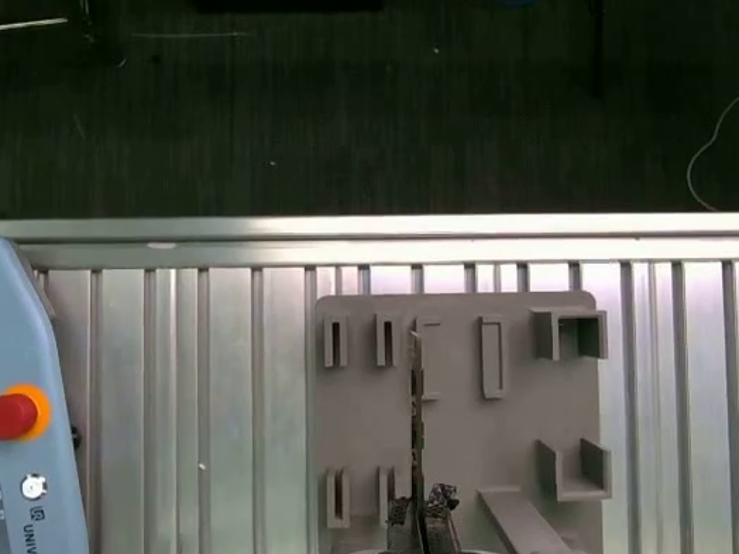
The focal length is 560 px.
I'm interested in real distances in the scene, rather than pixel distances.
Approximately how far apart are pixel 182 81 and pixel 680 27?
1.135 meters

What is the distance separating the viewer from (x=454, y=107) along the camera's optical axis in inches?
48.78

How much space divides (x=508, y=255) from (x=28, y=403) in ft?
1.125

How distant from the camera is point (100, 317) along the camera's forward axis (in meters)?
0.415

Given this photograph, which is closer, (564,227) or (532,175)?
(564,227)

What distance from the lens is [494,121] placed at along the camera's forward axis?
1.238 metres

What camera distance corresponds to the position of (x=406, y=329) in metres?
0.406

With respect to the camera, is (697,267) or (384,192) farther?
(384,192)

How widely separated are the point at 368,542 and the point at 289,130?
3.262 feet

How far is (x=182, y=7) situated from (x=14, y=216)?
587mm

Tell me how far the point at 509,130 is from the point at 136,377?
3.403ft

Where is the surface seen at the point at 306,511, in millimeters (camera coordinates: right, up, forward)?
(-46, -171, 405)

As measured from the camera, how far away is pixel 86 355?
1.345 feet

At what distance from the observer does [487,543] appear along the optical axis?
1.309 ft

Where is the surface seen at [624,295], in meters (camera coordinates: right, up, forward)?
(0.193, -0.014, 0.418)

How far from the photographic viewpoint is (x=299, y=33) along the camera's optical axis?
4.092 feet

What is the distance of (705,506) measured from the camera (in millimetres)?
406

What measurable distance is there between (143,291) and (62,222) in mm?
78

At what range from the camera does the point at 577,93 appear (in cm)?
124.7

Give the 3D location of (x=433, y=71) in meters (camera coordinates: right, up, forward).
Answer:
(0.143, 0.457, 1.245)
